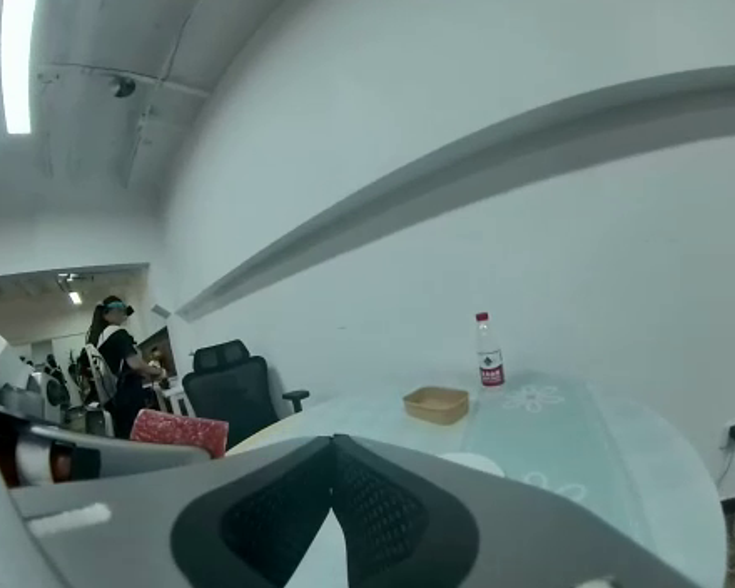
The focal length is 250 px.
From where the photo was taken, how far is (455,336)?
3.020 ft

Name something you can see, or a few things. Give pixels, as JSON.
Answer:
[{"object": "meat", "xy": [181, 433]}]

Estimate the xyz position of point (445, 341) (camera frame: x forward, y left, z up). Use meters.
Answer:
(0.944, -0.299, -0.178)

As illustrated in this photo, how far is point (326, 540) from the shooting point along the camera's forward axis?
0.837ft

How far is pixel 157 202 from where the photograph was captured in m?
2.64

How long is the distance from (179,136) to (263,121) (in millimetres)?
1679

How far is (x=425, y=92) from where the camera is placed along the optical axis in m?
0.75

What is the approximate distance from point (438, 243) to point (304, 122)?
83.1 centimetres

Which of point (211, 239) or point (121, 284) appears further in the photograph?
point (121, 284)

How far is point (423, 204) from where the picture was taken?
95.8 cm

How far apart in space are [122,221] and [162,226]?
51.8cm

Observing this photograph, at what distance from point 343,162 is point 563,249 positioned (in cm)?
83.6

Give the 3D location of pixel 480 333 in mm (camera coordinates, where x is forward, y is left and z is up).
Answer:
(655, -305, -101)

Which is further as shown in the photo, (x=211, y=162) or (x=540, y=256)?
(x=211, y=162)

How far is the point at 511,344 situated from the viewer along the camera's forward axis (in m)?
0.81

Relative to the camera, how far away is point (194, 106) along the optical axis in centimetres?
174.9

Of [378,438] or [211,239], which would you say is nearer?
[378,438]

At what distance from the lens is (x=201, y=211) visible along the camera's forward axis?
178.4 cm
